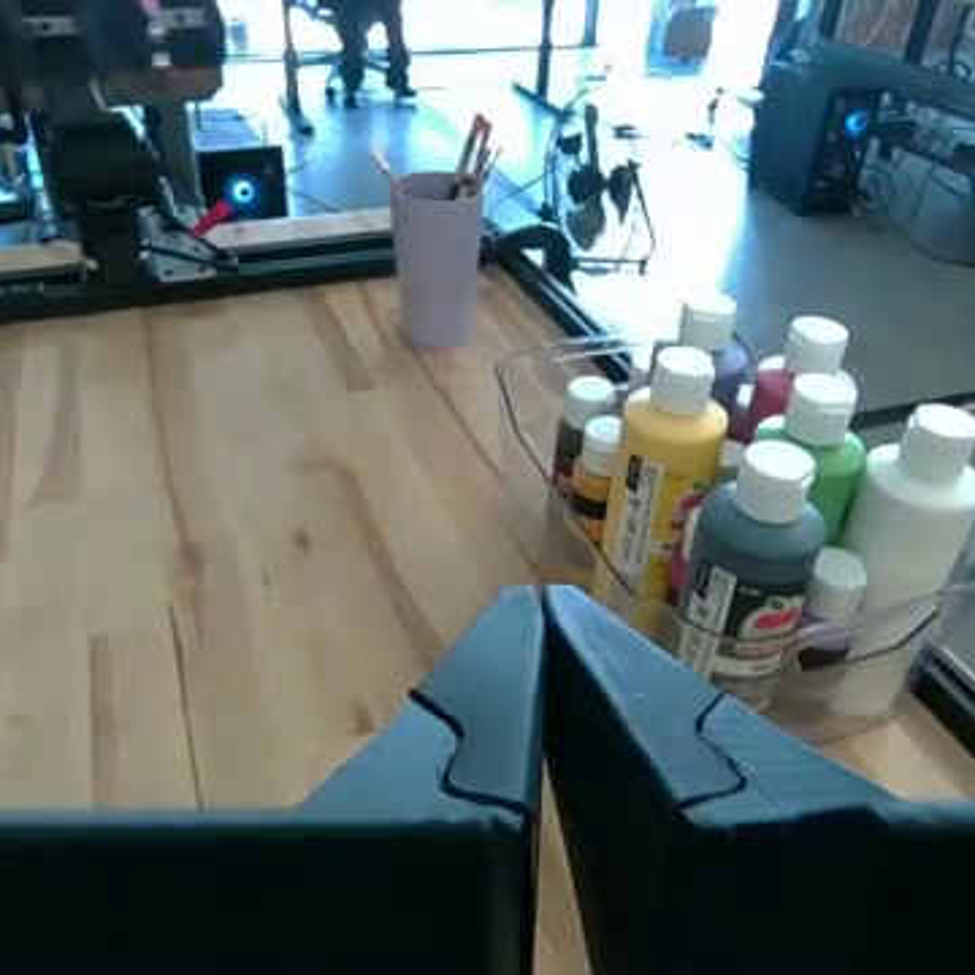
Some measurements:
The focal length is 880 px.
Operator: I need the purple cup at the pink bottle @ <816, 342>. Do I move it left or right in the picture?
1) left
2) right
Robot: 2
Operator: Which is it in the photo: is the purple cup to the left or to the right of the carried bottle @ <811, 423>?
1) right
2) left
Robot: 2
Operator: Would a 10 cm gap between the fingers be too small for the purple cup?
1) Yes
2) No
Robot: 2
